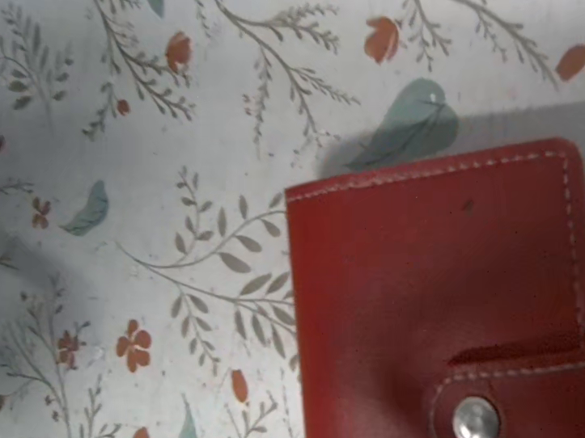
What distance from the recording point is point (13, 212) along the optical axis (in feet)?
0.840

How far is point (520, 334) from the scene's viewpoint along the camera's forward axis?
0.102 metres

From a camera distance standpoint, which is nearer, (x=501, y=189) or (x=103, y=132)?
(x=501, y=189)

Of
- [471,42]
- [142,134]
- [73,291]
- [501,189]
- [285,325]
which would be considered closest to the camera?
[501,189]

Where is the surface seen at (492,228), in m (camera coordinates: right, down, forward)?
(0.041, 0.002, 0.106)

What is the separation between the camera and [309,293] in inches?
5.36

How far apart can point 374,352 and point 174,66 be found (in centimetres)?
11.9

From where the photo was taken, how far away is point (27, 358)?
0.816ft

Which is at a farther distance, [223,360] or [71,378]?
[71,378]

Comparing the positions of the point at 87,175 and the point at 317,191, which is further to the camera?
the point at 87,175

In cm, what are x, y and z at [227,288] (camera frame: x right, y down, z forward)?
(-1.7, 2.0, 18.1)

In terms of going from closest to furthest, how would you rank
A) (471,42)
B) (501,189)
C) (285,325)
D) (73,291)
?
(501,189)
(471,42)
(285,325)
(73,291)

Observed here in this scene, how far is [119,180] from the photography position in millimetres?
215

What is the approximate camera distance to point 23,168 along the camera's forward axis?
0.251 meters

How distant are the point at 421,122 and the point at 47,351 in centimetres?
17.2

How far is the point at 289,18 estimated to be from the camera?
0.167 meters

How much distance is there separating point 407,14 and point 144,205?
0.110m

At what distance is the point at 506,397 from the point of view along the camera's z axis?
100 mm

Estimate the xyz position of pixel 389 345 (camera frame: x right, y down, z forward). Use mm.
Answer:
(22, 26, 121)

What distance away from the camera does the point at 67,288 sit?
233 mm

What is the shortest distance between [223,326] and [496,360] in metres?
0.098

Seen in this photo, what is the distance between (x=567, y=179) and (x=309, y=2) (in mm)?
94

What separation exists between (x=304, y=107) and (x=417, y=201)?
5.7 centimetres
